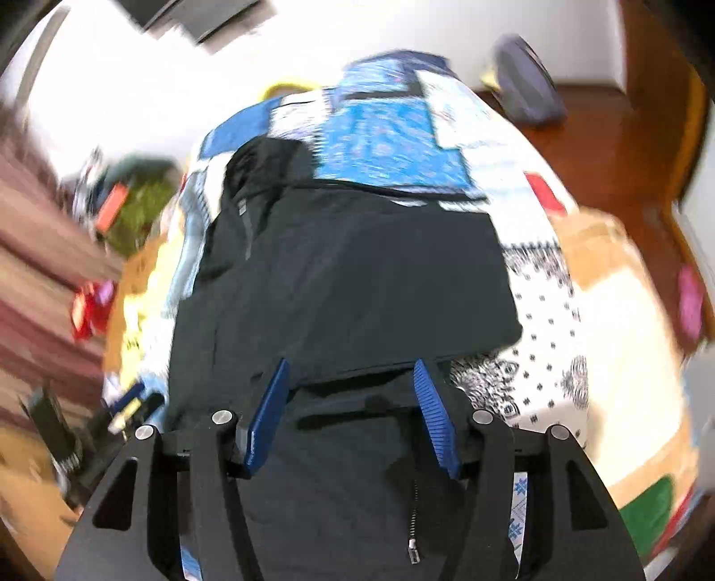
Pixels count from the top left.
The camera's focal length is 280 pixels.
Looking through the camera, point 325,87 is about 53.4 cm away.
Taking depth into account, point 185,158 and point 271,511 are 186.6 cm apart.
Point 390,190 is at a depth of 34.1 cm.
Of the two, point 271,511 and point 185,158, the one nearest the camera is point 271,511.
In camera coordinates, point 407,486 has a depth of 16.5 cm.
